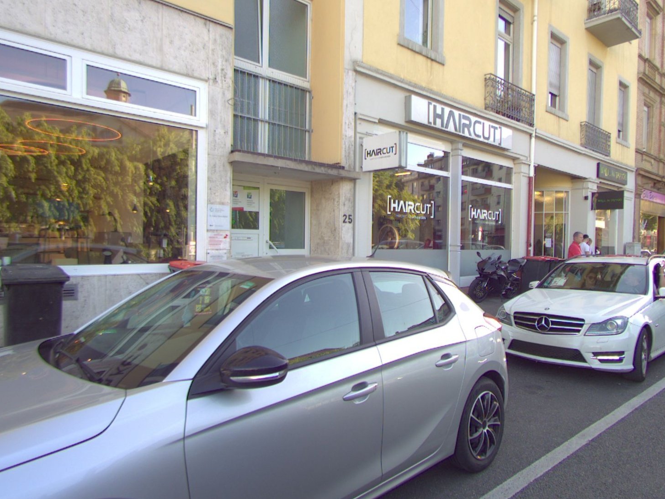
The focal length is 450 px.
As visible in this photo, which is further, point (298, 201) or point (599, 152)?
point (599, 152)

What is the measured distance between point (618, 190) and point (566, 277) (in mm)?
10570

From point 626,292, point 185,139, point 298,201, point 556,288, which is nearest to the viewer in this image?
point 626,292

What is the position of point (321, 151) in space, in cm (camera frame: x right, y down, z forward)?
(-22, -178, 849)

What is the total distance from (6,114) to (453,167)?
903 centimetres

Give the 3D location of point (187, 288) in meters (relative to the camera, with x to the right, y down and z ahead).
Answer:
(-0.78, 0.20, 2.44)

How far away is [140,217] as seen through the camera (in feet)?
29.2

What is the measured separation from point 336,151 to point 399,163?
1193 mm

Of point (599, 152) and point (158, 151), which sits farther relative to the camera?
point (599, 152)

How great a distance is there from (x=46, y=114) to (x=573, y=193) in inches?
617

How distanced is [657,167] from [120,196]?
857 inches

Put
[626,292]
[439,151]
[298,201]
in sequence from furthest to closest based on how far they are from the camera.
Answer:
[439,151], [298,201], [626,292]

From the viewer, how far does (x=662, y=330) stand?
565 centimetres

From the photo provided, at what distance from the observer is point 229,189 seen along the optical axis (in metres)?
6.68

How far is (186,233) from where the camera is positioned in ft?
23.0

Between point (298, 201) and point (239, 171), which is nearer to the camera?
point (239, 171)

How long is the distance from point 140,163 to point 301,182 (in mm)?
3180

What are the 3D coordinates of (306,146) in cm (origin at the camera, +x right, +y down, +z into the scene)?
(-49, -189, 867)

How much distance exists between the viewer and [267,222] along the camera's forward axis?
990 cm

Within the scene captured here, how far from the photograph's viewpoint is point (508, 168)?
1260 centimetres

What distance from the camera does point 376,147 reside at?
26.6 feet

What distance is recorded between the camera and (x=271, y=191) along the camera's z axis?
26.6 feet

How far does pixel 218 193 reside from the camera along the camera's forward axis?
6.56 metres
